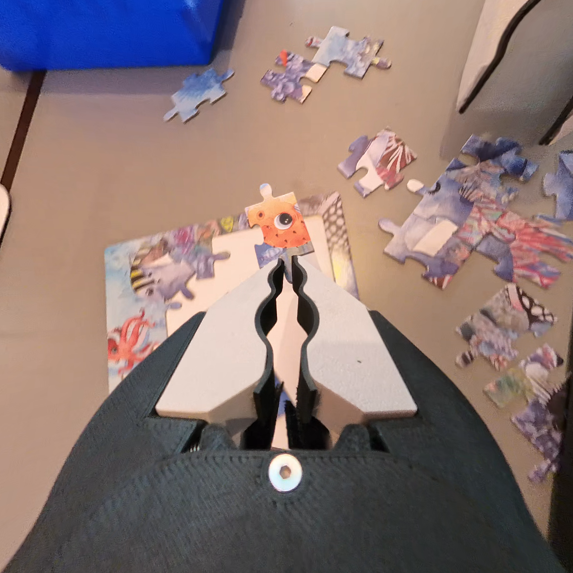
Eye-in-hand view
distance camera to the surface at (316, 139) (cm) ... 21
camera range to the surface at (274, 234) (cm) ... 16
range the surface at (316, 139) to the surface at (274, 234) (cm) ... 11
the surface at (192, 571) depth (cm) ... 4
